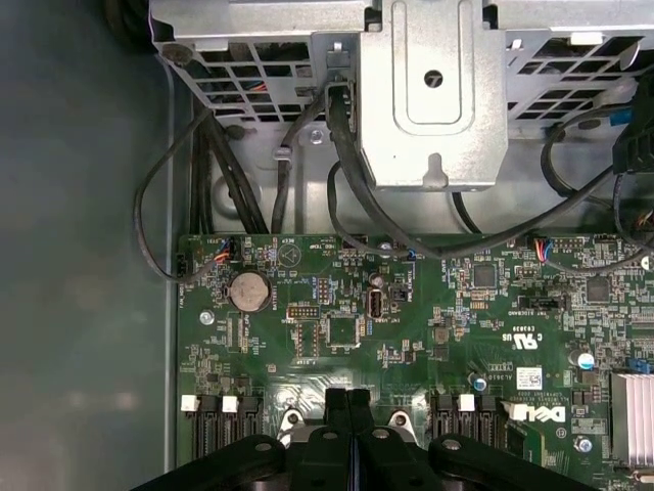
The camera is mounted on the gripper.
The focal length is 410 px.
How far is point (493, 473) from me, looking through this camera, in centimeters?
about 9.4 cm
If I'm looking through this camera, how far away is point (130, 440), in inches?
about 6.8 in
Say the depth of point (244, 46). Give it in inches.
about 5.8 in
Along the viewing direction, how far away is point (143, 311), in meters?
about 0.186 m
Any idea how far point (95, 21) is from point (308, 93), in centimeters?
about 8.7 cm
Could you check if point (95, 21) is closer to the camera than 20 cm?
yes
